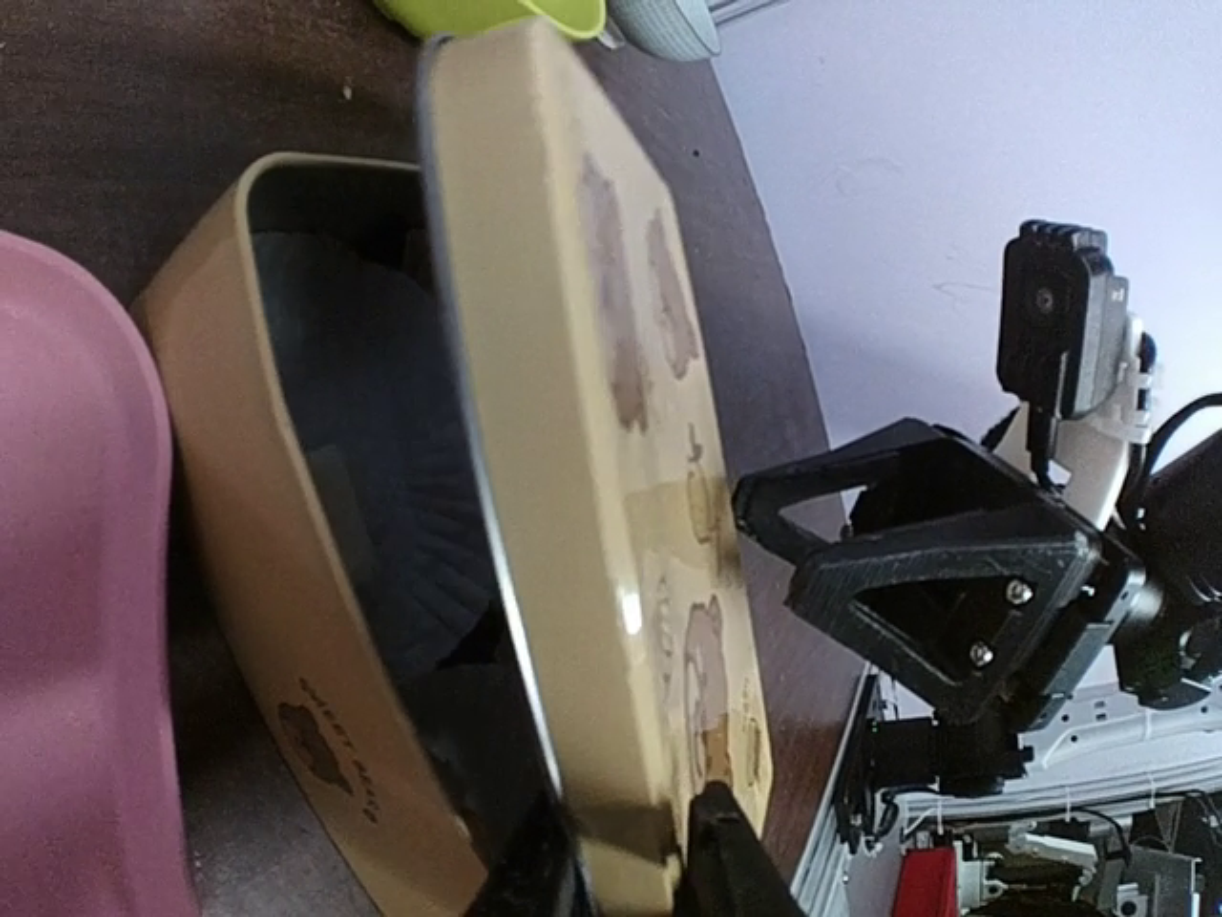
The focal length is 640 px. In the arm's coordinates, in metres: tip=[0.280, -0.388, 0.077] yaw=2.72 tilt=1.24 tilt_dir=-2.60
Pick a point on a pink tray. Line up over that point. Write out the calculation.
Pink tray: at (79, 383)
Going straight down, the gripper lands at: (371, 783)
Offset right in the image ≈ -0.085 m
Offset up in the image ≈ 0.056 m
Image right, in the arm's axes = (cos(yaw), sin(yaw)) = (cos(2.72), sin(2.72)) = (-0.912, 0.409)
Image up, in the arm's axes = (-sin(yaw), cos(yaw)) = (-0.409, -0.912)
Move = offset right × image right + offset up × image up = -0.085 × (-0.912, 0.409) + 0.056 × (-0.409, -0.912) = (0.055, -0.086) m
Goal = tip + move = (0.280, -0.388) + (0.055, -0.086) = (0.335, -0.474) m
Distance to move = √(0.055² + (-0.086)²) = 0.102 m
Lined up to begin with (within 0.02 m)? 0.102 ≥ 0.02, so no
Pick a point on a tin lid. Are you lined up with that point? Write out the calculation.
Tin lid: at (558, 249)
Going straight down, the gripper lands at: (371, 783)
Offset right in the image ≈ -0.058 m, ignoring height (the point only appears right of the landing spot because of the viewpoint)
Offset up in the image ≈ 0.052 m
Image right, in the arm's axes = (cos(yaw), sin(yaw)) = (cos(2.72), sin(2.72)) = (-0.912, 0.409)
Image up, in the arm's axes = (-sin(yaw), cos(yaw)) = (-0.409, -0.912)
Move = offset right × image right + offset up × image up = -0.058 × (-0.912, 0.409) + 0.052 × (-0.409, -0.912) = (0.032, -0.071) m
Goal = tip + move = (0.280, -0.388) + (0.032, -0.071) = (0.312, -0.459) m
Distance to move = √(0.032² + (-0.071)²) = 0.078 m
Lined up (within 0.02 m)? 0.078 ≥ 0.02, so no
